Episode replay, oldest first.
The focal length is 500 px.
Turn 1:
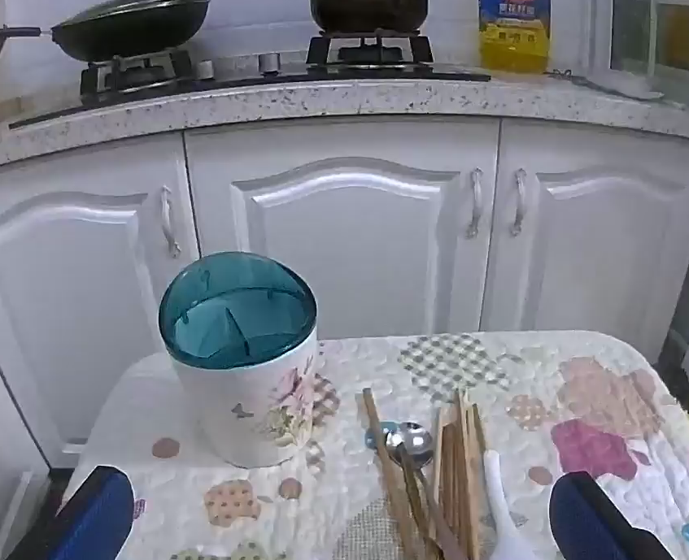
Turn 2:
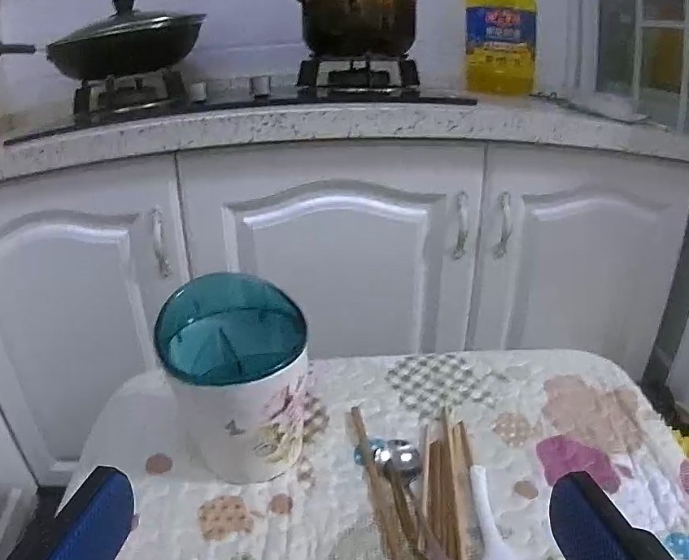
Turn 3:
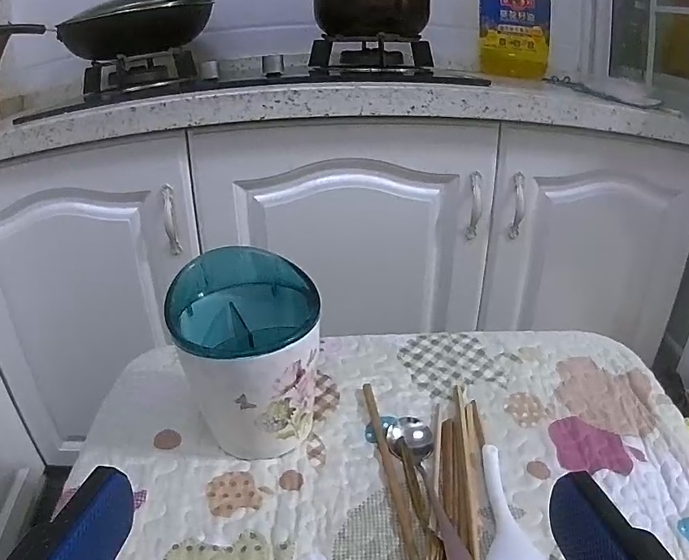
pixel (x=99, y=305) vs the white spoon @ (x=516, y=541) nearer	the white spoon @ (x=516, y=541)
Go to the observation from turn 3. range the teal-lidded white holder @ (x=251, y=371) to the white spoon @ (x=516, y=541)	22.5 centimetres
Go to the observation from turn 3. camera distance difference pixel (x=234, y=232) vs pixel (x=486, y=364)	22.4 centimetres
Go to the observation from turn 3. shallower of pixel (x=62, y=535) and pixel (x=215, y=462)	pixel (x=62, y=535)
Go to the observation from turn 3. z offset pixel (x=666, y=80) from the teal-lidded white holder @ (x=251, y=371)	55.0 centimetres
